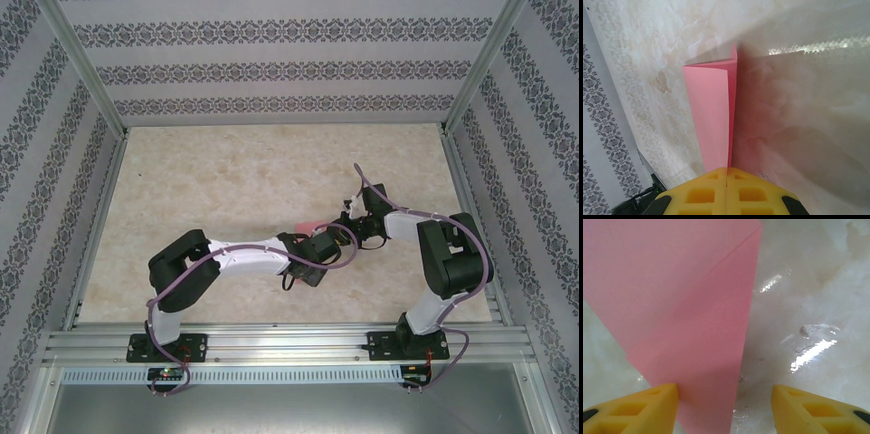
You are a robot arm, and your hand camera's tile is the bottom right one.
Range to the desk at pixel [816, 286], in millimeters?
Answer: 97 millimeters
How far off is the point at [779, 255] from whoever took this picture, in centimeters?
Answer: 9.6 centimeters
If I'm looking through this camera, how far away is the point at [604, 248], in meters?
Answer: 0.097 meters
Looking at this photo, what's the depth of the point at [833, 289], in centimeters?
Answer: 9.7 centimeters
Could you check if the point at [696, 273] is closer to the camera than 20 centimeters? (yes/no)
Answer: yes
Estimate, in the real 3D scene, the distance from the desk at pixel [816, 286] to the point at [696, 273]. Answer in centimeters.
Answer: 6.7 centimeters
